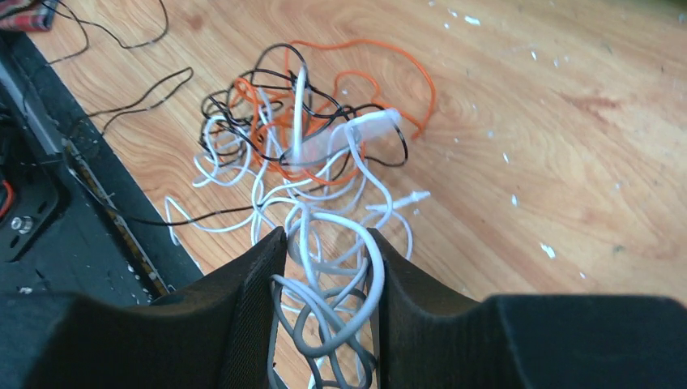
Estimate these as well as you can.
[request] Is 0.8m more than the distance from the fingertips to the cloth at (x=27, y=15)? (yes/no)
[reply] Yes
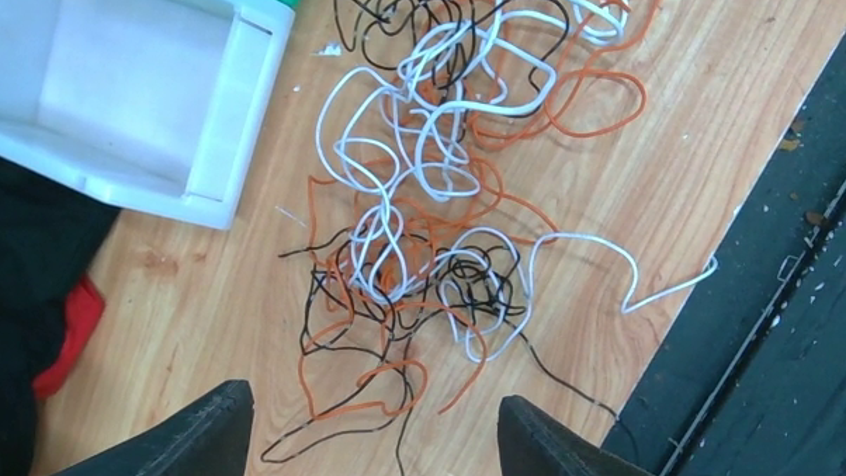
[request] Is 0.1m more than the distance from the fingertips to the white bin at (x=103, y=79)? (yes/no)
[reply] No
